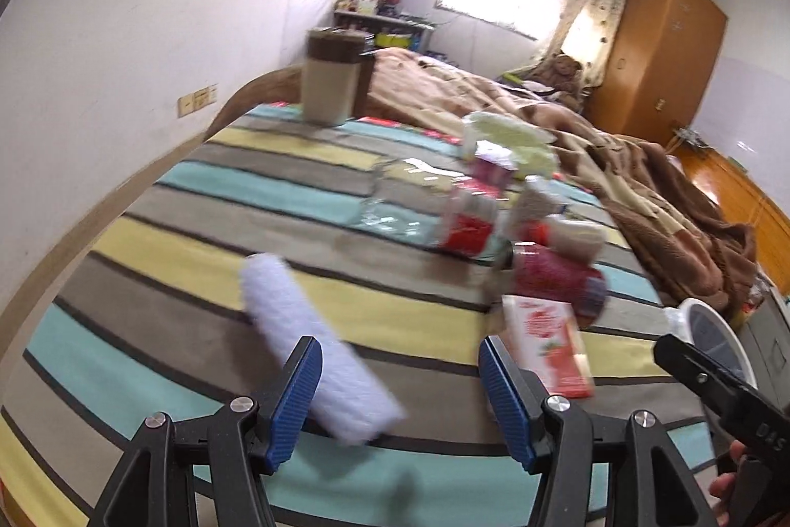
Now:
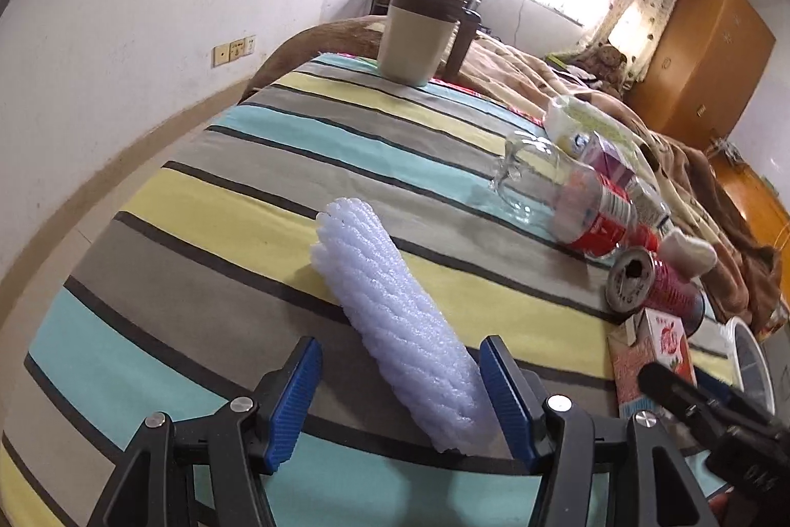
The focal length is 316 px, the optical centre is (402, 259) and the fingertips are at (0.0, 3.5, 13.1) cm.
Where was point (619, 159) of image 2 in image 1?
[498, 160]
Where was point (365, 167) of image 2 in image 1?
[264, 204]
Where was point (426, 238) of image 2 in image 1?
[301, 255]
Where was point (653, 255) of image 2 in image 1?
[524, 245]
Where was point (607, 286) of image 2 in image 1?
[489, 281]
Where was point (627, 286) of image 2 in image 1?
[502, 277]
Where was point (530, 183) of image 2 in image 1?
[402, 197]
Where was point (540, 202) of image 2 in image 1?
[416, 212]
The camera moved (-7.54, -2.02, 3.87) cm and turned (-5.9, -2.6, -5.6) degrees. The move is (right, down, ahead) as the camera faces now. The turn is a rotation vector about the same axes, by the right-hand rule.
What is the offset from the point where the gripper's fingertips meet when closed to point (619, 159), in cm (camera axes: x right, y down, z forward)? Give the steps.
In image 1: (498, 160)
Lens distortion: too large to triangulate
Estimated depth ≈ 20.4 cm
Right of the camera ≈ 17.7 cm
Down from the camera ≈ -8.2 cm
From the fingertips = (right, down, depth) - fingertips = (17.7, -8.2, 20.4) - (0.0, 3.5, 13.1) = (17.7, -11.7, 7.3) cm
Is that point where the fingertips would close? no
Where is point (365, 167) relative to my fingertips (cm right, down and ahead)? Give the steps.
In image 1: (264, 204)
Lens distortion: too large to triangulate
Estimated depth ≈ 21.0 cm
Right of the camera ≈ -2.6 cm
Down from the camera ≈ -6.3 cm
From the fingertips = (right, down, depth) - fingertips = (-2.6, -6.3, 21.0) - (0.0, 3.5, 13.1) = (-2.6, -9.8, 7.9) cm
Is that point where the fingertips would close? no
